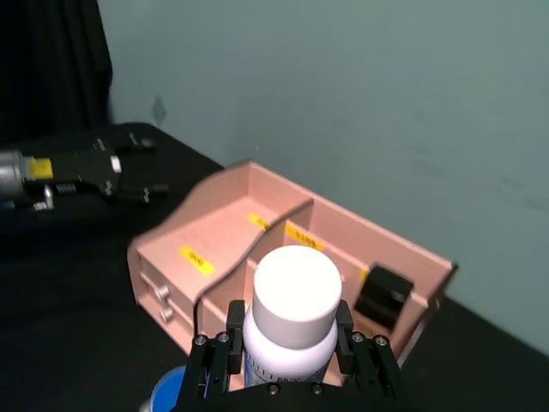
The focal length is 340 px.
Estimate the real-world distance between the box located at (184, 236) and the cap located at (297, 296).
Options: 29.0 centimetres | 14.0 centimetres | 59.7 centimetres
29.0 centimetres
Estimate the real-world distance between point (371, 281) and point (46, 373).
Options: 57.3 centimetres | 32.1 centimetres
32.1 centimetres
Estimate the real-world distance between point (522, 71) and point (109, 19).
Options: 90.1 centimetres | 151.6 centimetres
90.1 centimetres
Estimate the real-world distance between point (168, 232) and point (468, 386).
Options: 37.0 centimetres | 80.2 centimetres
37.0 centimetres
What depth does the camera see the cap located at (297, 296) at?
Options: 12.5 centimetres | 23.9 centimetres
12.5 centimetres
Estimate the distance from the camera to the box located at (184, 236).
Options: 165.5 centimetres | 39.2 centimetres | 80.6 centimetres | 340.2 centimetres
39.2 centimetres
I'd like the distance from the camera to point (46, 373).
Options: 64.5 centimetres | 32.5 centimetres | 254.7 centimetres | 128.2 centimetres
32.5 centimetres
